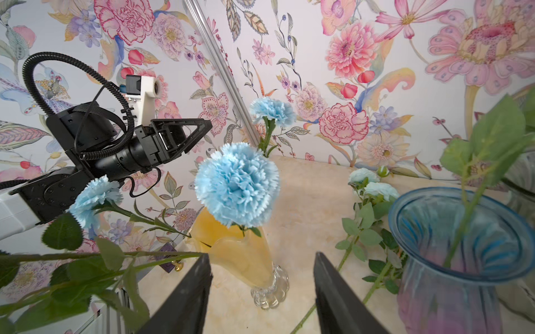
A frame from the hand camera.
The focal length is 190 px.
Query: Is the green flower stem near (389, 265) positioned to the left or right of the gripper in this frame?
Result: Right.
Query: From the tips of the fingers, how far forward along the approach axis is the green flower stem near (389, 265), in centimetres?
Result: Close to 16.6 centimetres.
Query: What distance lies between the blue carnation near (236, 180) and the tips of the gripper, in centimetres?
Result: 8.7 centimetres, roughly.
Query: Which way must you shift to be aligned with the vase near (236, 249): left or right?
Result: For the vase near (236, 249), it's left.
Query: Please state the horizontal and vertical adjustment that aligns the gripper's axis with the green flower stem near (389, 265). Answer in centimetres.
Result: Move the gripper 23.3 centimetres to the right and 22.6 centimetres down.
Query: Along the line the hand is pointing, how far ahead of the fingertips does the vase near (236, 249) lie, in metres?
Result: The vase near (236, 249) is 0.147 metres ahead.
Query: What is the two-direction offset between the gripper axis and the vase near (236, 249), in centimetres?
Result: The sideways and vertical offset from the gripper's axis to the vase near (236, 249) is 4.1 centimetres to the left and 16.7 centimetres down.
